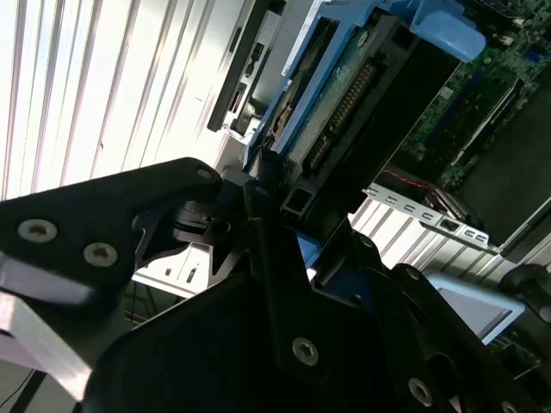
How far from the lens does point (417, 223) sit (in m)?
0.556

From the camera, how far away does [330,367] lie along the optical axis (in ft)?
0.211

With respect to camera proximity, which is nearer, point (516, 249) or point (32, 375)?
point (516, 249)

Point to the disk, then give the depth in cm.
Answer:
(344,95), 10.9 cm

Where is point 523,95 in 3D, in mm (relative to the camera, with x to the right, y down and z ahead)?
(318, -141, 431)

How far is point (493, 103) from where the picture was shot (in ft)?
1.224

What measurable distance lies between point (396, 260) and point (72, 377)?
0.593 m

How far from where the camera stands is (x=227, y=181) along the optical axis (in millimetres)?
120

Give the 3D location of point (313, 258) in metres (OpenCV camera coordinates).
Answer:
(0.015, 0.020, 0.126)

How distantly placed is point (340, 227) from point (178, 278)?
0.539 meters

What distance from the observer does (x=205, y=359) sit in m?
0.062

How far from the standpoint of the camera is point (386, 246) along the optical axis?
58.1 cm

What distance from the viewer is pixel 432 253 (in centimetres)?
59.0

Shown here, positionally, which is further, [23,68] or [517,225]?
[23,68]

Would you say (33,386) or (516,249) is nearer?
(516,249)

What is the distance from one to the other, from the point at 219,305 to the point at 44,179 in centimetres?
56.4

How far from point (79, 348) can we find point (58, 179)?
549 mm

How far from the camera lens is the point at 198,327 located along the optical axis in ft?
0.219
